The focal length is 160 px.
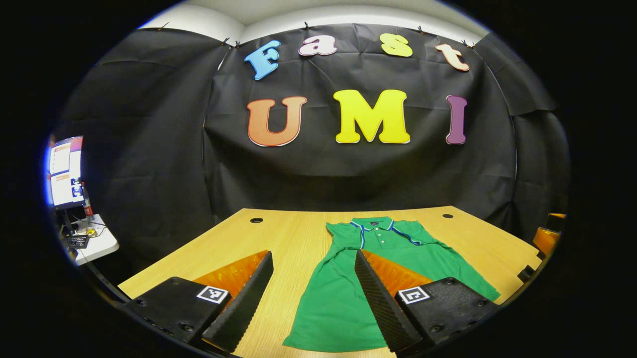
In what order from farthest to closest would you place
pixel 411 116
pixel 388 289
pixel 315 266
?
pixel 411 116, pixel 315 266, pixel 388 289

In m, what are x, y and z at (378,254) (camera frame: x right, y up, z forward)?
(0.159, -0.215, 0.354)

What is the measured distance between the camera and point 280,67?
2.093 ft

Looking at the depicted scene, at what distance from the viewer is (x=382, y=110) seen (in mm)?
604

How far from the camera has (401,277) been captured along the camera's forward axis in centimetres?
7.9

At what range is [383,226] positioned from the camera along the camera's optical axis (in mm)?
483

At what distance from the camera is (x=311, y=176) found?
0.711 metres

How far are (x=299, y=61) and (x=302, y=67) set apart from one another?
0.063 metres

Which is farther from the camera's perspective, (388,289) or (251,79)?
(251,79)

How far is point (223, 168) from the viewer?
758 mm

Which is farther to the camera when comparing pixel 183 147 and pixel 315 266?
pixel 183 147

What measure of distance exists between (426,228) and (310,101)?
2.511 feet

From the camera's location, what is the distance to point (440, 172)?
0.618 meters

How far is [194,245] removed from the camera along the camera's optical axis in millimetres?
346

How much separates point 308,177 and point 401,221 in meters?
0.444

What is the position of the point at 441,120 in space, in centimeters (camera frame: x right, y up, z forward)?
(59.8, 33.9, 54.6)

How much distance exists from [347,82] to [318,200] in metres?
0.661

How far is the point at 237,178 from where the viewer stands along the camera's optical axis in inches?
30.45

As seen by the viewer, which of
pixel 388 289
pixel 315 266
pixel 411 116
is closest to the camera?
pixel 388 289

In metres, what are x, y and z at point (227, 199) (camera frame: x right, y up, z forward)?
(-0.501, -0.110, 0.782)

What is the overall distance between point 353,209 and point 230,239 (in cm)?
54.3

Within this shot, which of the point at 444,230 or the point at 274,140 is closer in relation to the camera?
the point at 444,230

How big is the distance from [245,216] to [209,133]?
22.63 inches
